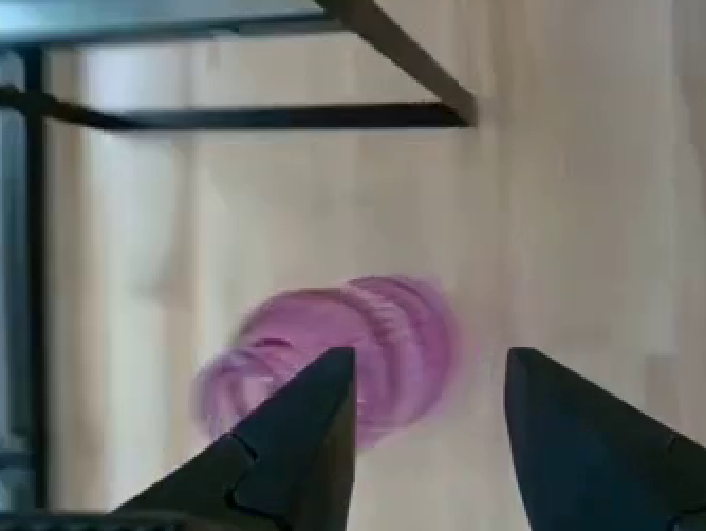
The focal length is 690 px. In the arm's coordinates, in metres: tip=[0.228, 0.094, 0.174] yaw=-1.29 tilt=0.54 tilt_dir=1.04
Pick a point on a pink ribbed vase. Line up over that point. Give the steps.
Pink ribbed vase: pixel (385, 316)
Going straight down, the gripper lands at: (578, 321)
Gap right in the picture ≈ -0.057 m
Gap up in the picture ≈ 0.005 m
Picture right, in the arm's axes = (cos(yaw), sin(yaw)) = (cos(-1.29), sin(-1.29)) = (0.277, -0.961)
Picture up, in the arm's axes = (-sin(yaw), cos(yaw)) = (0.961, 0.277)
Move = gap right × picture right + gap up × picture up = -0.057 × (0.277, -0.961) + 0.005 × (0.961, 0.277) = (-0.011, 0.056) m
Target = tip + move = (0.228, 0.094) + (-0.011, 0.056) = (0.217, 0.150) m
Distance to move = √((-0.011)² + 0.056²) = 0.057 m
Lined up already (within 0.02 m)? 0.057 ≥ 0.02, so no
